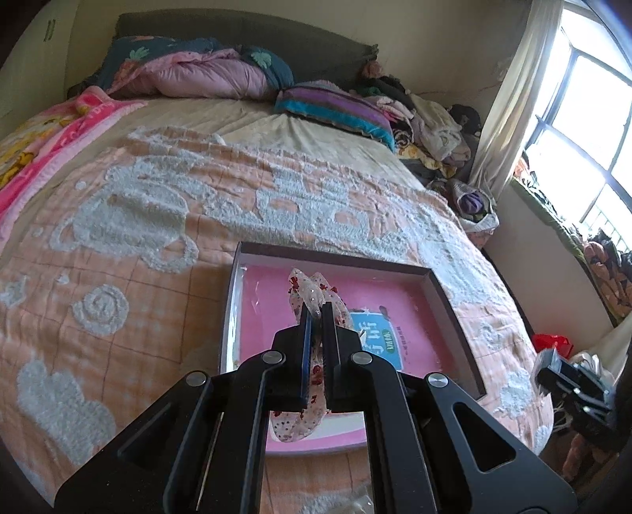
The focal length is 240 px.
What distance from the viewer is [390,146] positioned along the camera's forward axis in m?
1.110

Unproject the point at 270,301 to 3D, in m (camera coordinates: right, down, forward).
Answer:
(-0.052, 0.058, 0.275)

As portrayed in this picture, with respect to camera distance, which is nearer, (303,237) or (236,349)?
(236,349)

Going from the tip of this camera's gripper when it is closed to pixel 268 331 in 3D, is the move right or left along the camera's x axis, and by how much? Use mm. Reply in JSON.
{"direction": "left", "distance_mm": 50}

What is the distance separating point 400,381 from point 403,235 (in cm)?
47.5

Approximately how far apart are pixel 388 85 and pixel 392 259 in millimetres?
1621

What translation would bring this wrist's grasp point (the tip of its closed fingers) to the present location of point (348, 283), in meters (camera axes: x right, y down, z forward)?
(0.045, 0.008, 0.203)

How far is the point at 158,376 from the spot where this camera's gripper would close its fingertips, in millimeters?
169

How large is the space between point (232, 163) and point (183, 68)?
0.772 m

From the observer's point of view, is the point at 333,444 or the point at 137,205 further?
the point at 137,205

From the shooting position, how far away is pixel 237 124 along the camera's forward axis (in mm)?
690

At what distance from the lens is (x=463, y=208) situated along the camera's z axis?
1.320 meters

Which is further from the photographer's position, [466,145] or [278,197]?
[466,145]

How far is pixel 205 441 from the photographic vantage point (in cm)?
4.4

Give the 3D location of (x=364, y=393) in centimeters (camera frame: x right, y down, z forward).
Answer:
(1.4, 4.1, 6.1)

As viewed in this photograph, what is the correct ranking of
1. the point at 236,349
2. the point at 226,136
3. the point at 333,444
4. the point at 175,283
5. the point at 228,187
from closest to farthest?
the point at 333,444 → the point at 236,349 → the point at 175,283 → the point at 228,187 → the point at 226,136

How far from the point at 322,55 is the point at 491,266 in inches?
70.04

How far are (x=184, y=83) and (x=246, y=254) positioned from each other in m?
1.002

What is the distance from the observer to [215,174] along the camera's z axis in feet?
1.372

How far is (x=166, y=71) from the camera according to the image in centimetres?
67.4

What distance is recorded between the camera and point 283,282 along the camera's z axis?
0.987 feet

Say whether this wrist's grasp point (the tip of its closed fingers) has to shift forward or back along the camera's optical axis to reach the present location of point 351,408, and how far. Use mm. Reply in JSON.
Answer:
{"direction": "back", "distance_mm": 72}

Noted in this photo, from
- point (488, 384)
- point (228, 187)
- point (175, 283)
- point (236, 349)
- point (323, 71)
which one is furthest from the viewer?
point (323, 71)

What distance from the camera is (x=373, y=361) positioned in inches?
2.72

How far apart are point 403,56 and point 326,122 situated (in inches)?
56.34

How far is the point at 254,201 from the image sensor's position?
1.338 feet

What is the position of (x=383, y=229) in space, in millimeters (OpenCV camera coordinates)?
(139, -46, 486)
